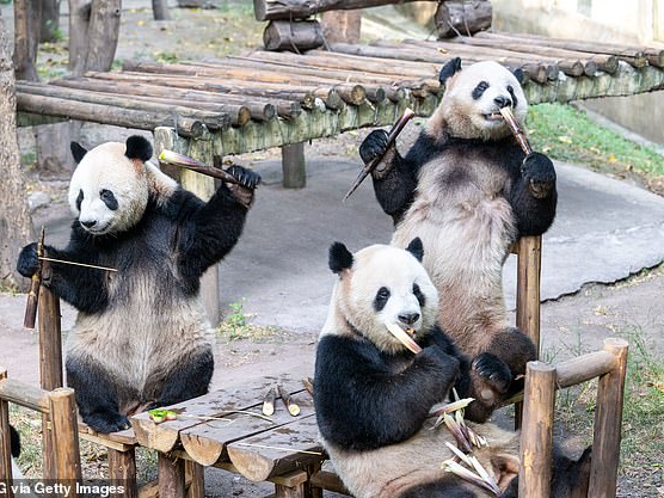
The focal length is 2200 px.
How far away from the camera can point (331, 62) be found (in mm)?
17594

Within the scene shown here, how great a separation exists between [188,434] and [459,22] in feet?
39.9

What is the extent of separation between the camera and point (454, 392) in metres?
8.81

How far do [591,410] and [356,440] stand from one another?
14.6ft

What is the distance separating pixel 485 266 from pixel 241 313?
5.47 m

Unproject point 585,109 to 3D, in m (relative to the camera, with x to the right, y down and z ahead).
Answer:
(3.44, -1.89, 29.79)

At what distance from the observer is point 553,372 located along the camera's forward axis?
7296 millimetres

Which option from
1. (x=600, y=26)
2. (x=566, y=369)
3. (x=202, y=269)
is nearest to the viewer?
(x=566, y=369)

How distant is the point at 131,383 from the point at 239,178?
1069 mm

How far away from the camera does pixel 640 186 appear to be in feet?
74.8

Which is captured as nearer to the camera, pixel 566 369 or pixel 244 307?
pixel 566 369

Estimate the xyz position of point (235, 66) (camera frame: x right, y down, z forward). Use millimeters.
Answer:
(-757, -1439, 17313)

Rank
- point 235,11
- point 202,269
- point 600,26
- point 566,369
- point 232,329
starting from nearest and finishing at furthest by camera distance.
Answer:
1. point 566,369
2. point 202,269
3. point 232,329
4. point 600,26
5. point 235,11

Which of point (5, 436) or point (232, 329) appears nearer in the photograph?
point (5, 436)

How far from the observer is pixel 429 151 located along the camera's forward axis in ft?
35.4

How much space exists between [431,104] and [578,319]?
1.97m

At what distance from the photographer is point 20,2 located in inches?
802

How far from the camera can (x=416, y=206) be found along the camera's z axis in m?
10.6

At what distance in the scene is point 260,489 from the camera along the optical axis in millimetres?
10946

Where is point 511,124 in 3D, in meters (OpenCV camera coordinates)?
(0.82, -0.57, 10.01)

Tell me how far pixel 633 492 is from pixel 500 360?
1.26 m

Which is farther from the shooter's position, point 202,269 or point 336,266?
point 202,269

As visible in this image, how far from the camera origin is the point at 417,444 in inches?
323
